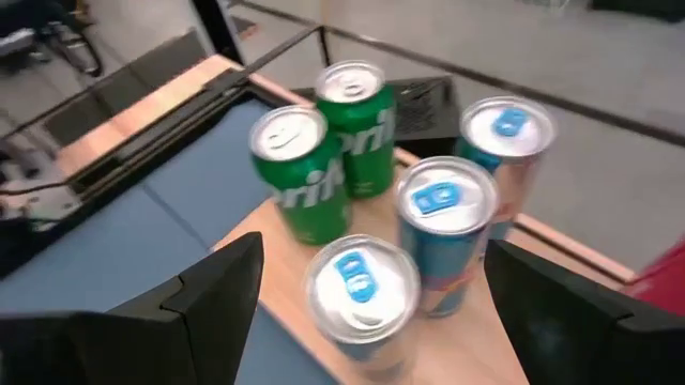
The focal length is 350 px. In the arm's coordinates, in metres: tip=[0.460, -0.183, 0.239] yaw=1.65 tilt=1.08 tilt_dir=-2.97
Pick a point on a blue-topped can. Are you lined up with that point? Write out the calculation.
Blue-topped can: at (359, 289)
Spot straight below the gripper: (393, 313)
Offset right in the image ~ -0.014 m
Offset up in the image ~ 0.011 m
Image right, in the arm's axes = (cos(yaw), sin(yaw)) = (cos(1.65), sin(1.65)) = (-0.079, 0.997)
Image up, in the arm's axes = (-sin(yaw), cos(yaw)) = (-0.997, -0.079)
Move = offset right * image right + offset up * image up = -0.014 * (-0.079, 0.997) + 0.011 * (-0.997, -0.079) = (-0.010, -0.015) m
Goal = tip + move = (0.460, -0.183) + (-0.010, -0.015) = (0.450, -0.198) m
Distance to move = sqrt((-0.010)**2 + (-0.015)**2) = 0.018 m
Lined up (within 0.02 m)? 0.018 < 0.02, so yes
